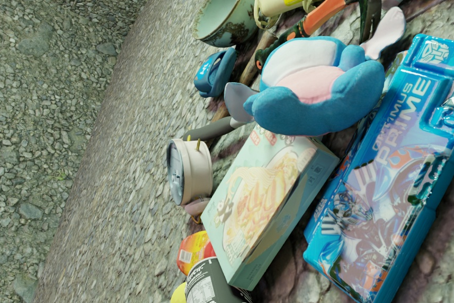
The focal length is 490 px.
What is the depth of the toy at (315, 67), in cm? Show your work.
Edges: (225, 91), (403, 34)
Physical size ≈ 20.3 cm
Apparent size = √((403 − 225)² + (91 − 34)²) = 187 px
Distance from the camera = focal length × physical size ÷ apparent size = 490 × 20.3 ÷ 187 = 53.2 cm
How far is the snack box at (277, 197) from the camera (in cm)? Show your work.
Edges: (320, 141), (226, 281)
Physical size ≈ 21.1 cm
Apparent size = √((320 − 226)² + (281 − 141)²) = 169 px
Distance from the camera = focal length × physical size ÷ apparent size = 490 × 21.1 ÷ 169 = 61.2 cm
